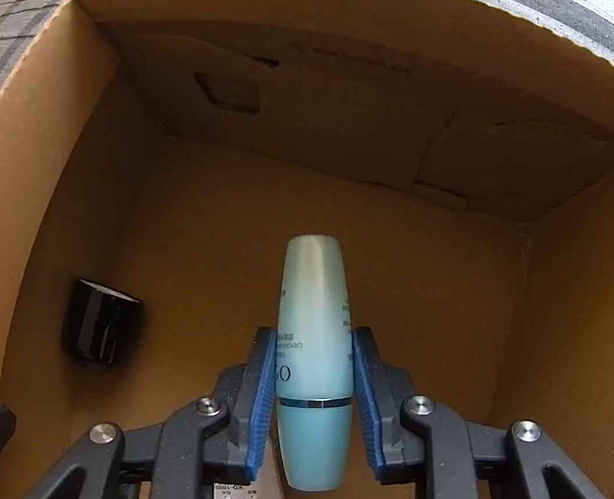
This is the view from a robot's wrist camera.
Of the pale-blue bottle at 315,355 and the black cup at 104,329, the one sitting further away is the black cup.
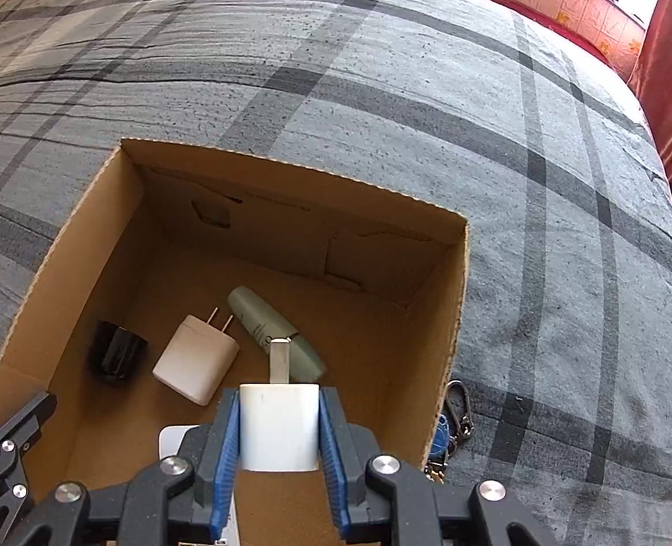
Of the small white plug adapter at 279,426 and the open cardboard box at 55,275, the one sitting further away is the open cardboard box.
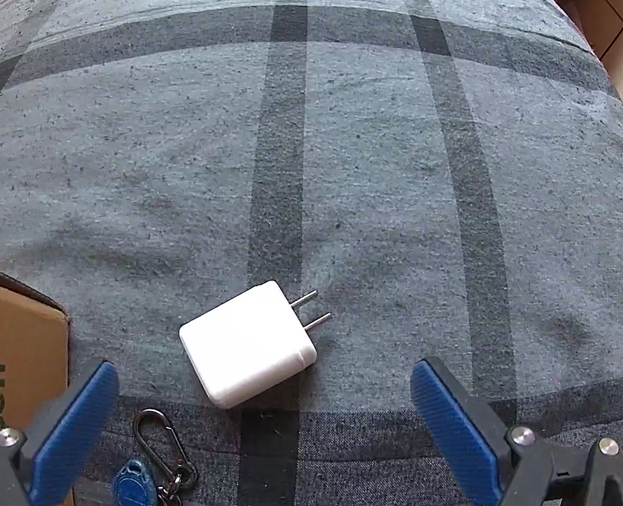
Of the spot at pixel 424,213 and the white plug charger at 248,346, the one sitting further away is the spot at pixel 424,213.
